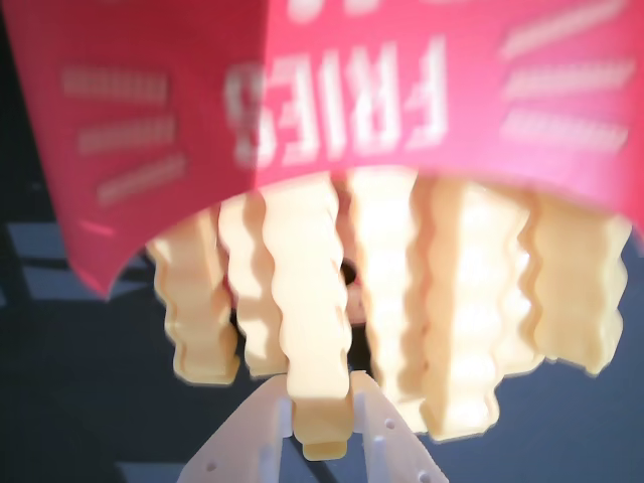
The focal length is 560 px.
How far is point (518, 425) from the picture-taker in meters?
0.15

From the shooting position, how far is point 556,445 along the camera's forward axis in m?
0.15

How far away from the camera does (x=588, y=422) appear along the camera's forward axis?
5.87 inches

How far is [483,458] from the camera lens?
0.503 feet

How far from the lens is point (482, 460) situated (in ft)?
0.50

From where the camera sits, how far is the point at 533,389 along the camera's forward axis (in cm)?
14.6

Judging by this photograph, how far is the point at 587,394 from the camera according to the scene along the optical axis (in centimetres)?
14.6

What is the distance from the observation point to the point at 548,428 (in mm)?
150

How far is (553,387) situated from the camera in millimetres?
146
